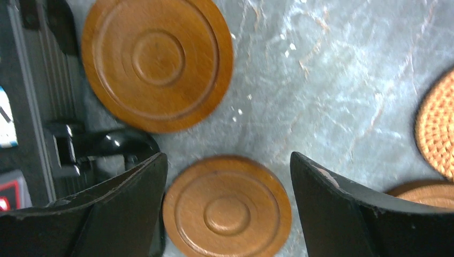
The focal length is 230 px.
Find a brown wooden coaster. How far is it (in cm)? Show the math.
Pixel: (158, 56)
Opposite edges: (84, 66), (232, 66)
Apparent span = 232 − 84 = 148 px
True span ≈ 10.8 cm
Depth = focal length × true span ÷ apparent span = 230 × 10.8 ÷ 148 = 16.8 cm
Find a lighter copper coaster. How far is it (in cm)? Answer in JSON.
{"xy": [434, 129], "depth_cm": 17.1}
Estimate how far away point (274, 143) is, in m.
0.186
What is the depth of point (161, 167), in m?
0.137
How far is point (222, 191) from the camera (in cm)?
19.1
